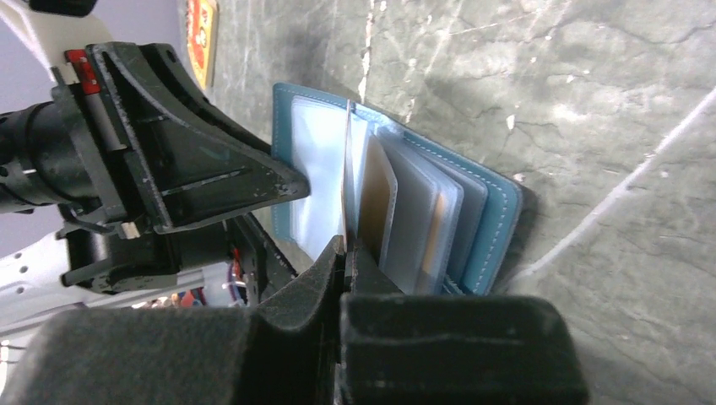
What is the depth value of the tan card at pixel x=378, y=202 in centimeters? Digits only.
14.1
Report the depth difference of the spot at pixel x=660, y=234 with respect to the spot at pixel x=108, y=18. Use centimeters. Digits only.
-42.0
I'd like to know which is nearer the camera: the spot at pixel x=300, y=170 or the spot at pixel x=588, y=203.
spot at pixel x=588, y=203
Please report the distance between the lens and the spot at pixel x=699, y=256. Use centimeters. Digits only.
8.2
